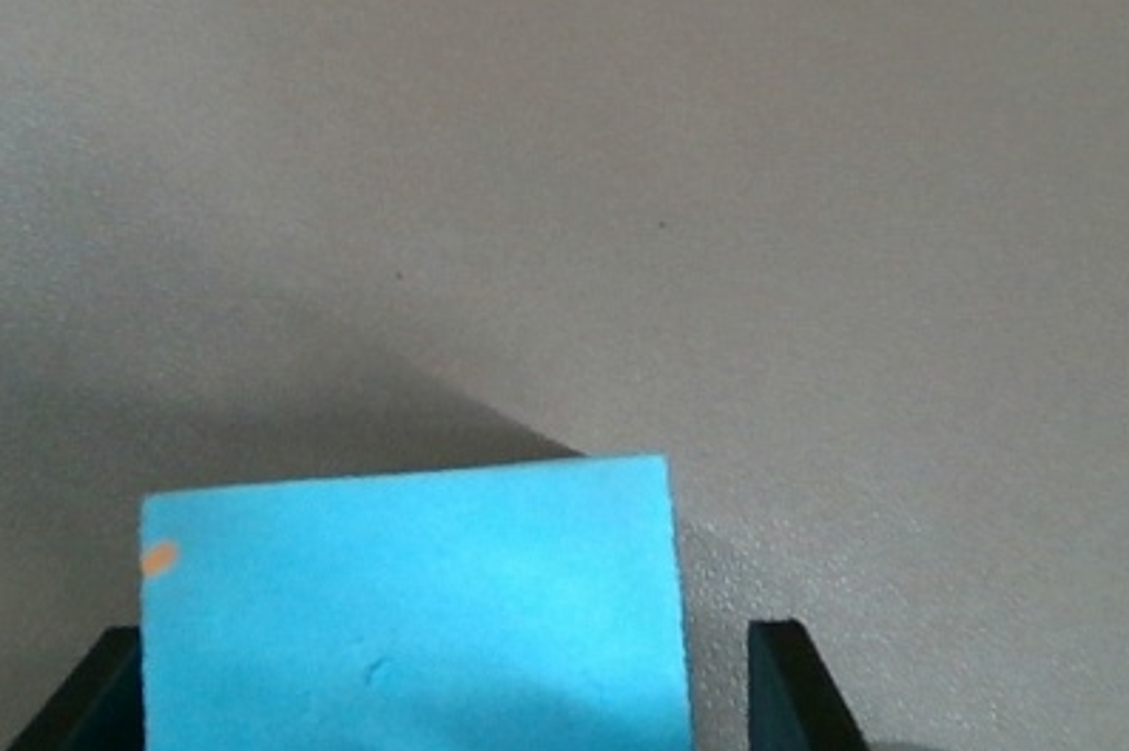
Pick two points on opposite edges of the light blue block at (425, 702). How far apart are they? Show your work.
Physical size ≈ 6.0 cm
Opposite edges: (148, 716), (685, 689)
Size in the image = sqrt((685 - 148)^2 + (716 - 689)^2) = 538 px
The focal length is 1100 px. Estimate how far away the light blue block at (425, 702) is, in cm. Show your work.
Depth = focal length * physical size / size in the image = 1100 * 6.0 / 538 = 12.3 cm
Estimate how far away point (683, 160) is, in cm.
20.1
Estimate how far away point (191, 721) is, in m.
0.121
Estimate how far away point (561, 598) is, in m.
0.128
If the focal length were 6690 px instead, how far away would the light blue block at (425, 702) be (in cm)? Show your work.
Depth = focal length * physical size / size in the image = 6690 * 6.0 / 538 = 74.6 cm
